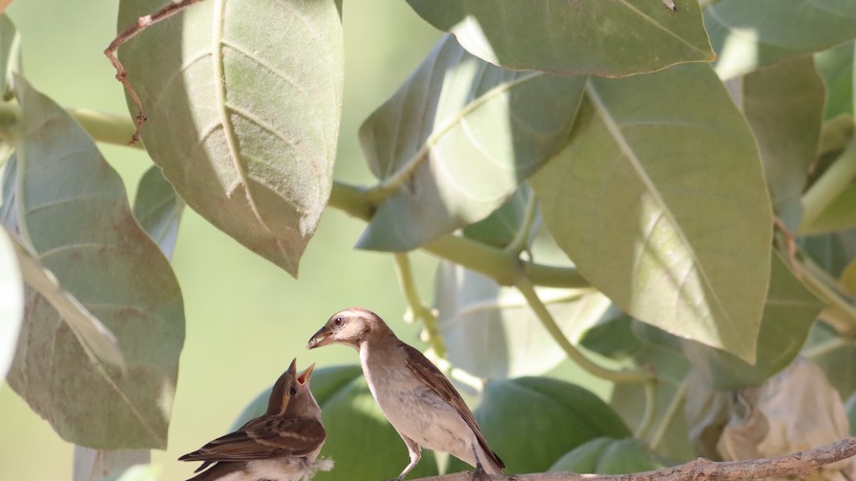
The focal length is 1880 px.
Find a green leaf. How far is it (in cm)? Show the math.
Pixel: (101, 282)
Edges: (22, 79), (125, 447)
Span in the image = √((125 − 22)² + (447 − 79)²) = 382 px
Physical span ≈ 14.4 cm
Distance = focal length × physical span ÷ span in the image = 1880 × 14.4 ÷ 382 = 70.9 cm
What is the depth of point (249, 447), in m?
0.76
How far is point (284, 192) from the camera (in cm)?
69.0
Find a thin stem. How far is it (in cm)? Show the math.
Pixel: (462, 247)
Edges: (331, 195), (585, 286)
Span in the image = √((585 − 331)² + (286 − 195)²) = 270 px
Physical span ≈ 12.4 cm
Distance = focal length × physical span ÷ span in the image = 1880 × 12.4 ÷ 270 = 86.3 cm
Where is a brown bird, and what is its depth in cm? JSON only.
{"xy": [412, 392], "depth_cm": 77.9}
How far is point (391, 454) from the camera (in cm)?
84.1
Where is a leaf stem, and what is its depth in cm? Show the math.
Pixel: (568, 345)
Edges: (513, 284), (635, 383)
Span in the image = √((635 − 513)² + (383 − 284)²) = 157 px
Physical span ≈ 7.3 cm
Distance = focal length × physical span ÷ span in the image = 1880 × 7.3 ÷ 157 = 87.4 cm
